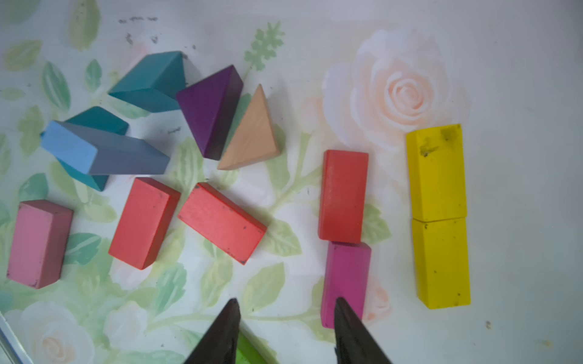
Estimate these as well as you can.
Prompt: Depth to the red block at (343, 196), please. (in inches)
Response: 5.7 inches or so.

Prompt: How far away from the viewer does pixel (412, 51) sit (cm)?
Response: Depth: 14.9 centimeters.

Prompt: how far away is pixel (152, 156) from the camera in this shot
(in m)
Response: Roughly 0.147 meters from the viewpoint.

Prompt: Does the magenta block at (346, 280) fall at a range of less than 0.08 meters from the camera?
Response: No

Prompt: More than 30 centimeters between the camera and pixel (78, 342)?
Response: No

